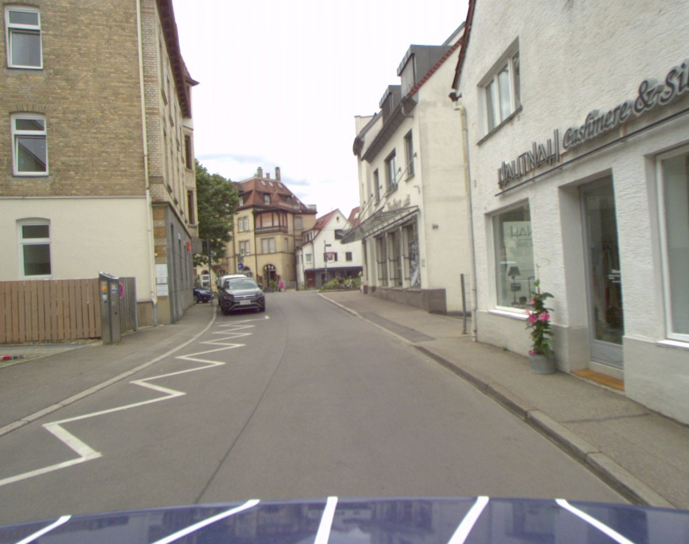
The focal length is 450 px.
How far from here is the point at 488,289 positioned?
777 cm

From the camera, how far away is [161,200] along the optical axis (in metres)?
14.7

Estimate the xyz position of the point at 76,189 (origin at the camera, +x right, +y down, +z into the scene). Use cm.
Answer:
(-857, -263, 1402)

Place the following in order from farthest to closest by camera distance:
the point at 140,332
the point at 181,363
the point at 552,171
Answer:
1. the point at 140,332
2. the point at 181,363
3. the point at 552,171

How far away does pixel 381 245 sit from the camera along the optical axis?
22.2 metres

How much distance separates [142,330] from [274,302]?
11.0 meters

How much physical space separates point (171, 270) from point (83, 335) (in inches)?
167

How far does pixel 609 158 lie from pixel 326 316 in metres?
13.4

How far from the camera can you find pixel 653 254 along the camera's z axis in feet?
13.2

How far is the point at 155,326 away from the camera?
1453 cm

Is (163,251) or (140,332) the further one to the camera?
(163,251)

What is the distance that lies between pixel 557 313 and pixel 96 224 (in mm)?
13803

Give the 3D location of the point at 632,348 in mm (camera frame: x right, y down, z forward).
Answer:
(2712, 725, 4277)

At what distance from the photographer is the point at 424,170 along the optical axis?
49.0 feet

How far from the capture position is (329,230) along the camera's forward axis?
56.7 m

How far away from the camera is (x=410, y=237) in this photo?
1751 centimetres

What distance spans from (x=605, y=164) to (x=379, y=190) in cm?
1678

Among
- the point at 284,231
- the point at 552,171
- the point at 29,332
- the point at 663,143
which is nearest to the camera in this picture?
the point at 663,143

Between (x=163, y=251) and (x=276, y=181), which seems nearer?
(x=163, y=251)

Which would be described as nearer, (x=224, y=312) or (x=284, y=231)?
(x=224, y=312)

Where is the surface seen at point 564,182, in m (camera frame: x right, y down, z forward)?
(2.52, -1.03, 5.21)

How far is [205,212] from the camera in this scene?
124 feet

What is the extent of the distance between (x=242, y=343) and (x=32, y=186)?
8.86m
